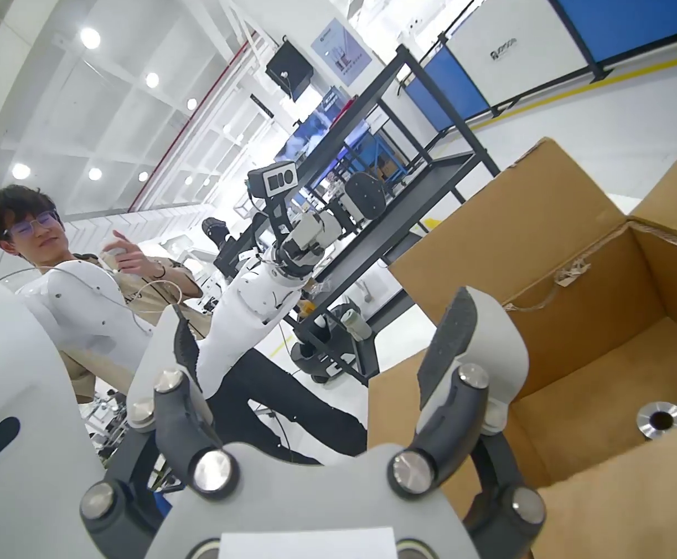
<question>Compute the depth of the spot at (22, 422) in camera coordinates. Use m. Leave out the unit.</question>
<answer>0.211</answer>
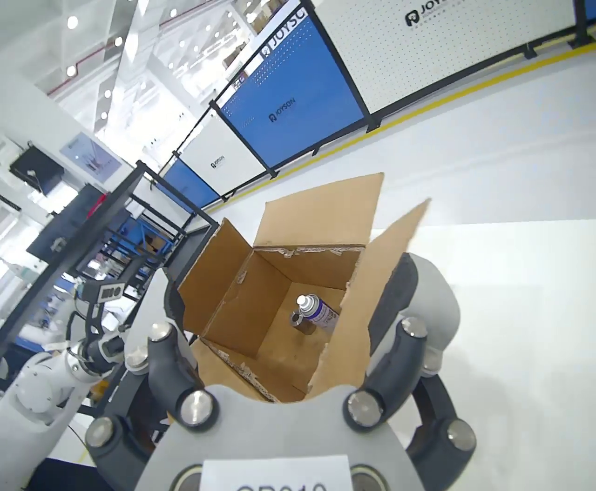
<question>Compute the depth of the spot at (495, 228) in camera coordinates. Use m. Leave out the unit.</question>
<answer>0.349</answer>
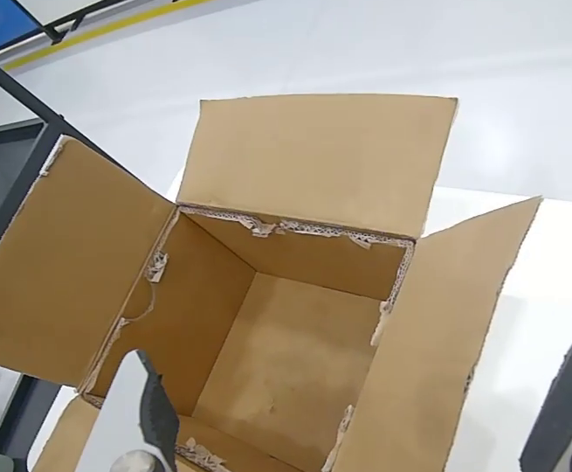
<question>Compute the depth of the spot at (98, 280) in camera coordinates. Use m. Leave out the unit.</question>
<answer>0.482</answer>
